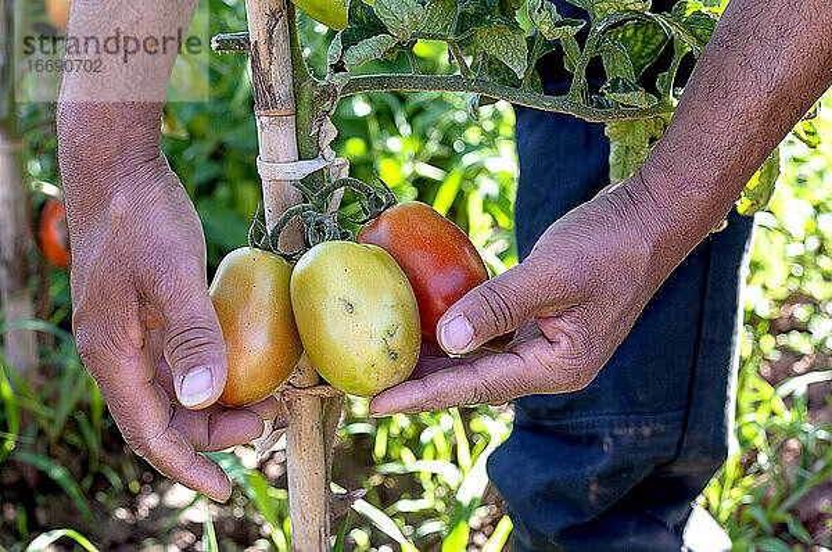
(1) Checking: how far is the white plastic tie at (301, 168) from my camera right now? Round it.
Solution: Approximately 65 centimetres
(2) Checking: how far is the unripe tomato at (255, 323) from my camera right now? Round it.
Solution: Approximately 61 centimetres
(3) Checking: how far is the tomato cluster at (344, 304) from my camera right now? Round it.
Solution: Approximately 60 centimetres
